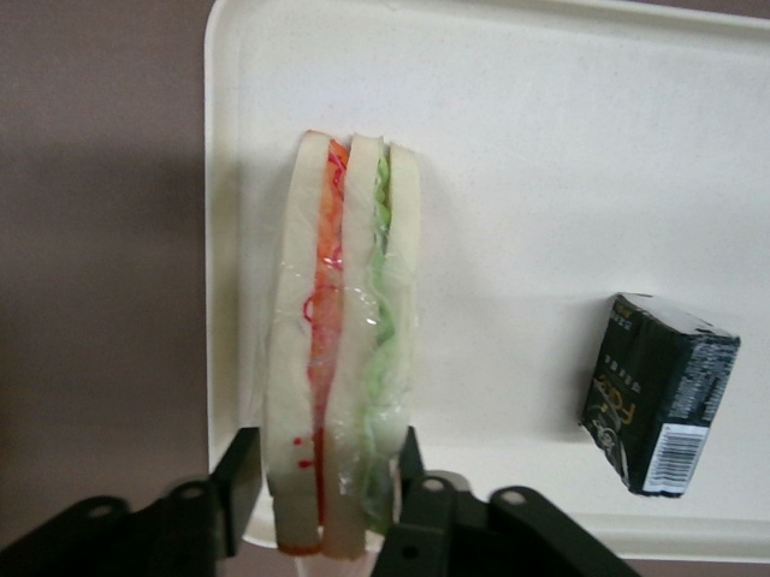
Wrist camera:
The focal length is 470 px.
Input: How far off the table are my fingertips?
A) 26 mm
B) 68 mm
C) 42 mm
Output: B
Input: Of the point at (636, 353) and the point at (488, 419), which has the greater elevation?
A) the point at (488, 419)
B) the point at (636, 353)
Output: B
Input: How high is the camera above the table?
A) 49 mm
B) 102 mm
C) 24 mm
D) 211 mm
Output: D
